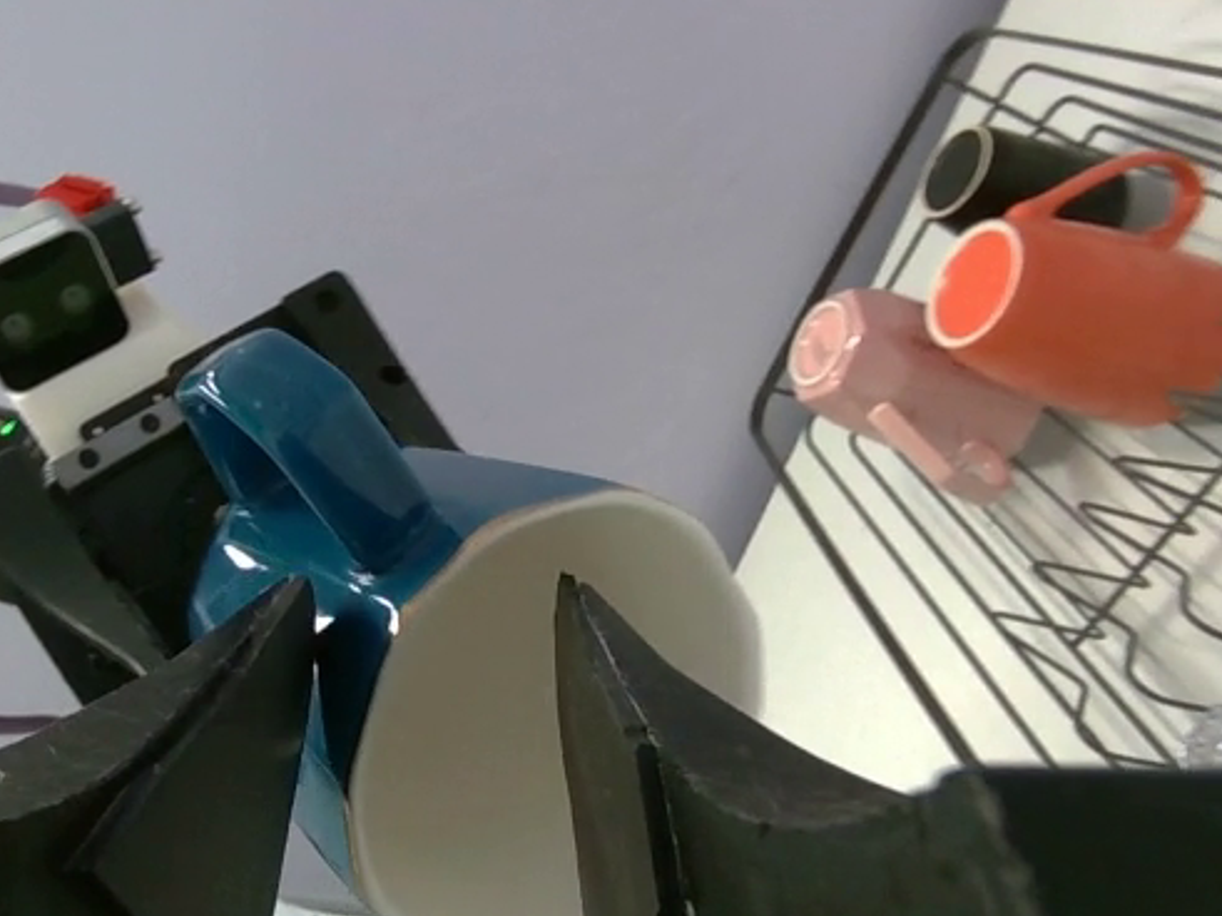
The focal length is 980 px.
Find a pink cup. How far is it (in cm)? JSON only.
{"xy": [872, 372], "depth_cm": 49.0}
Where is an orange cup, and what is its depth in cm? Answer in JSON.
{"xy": [1098, 322], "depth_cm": 40.1}
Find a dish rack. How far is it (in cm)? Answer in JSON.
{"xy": [1081, 603], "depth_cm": 47.6}
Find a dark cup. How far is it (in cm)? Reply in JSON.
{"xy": [986, 168], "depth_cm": 47.1}
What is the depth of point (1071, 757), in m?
0.465
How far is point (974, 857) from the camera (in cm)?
3.3
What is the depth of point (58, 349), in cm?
29.0
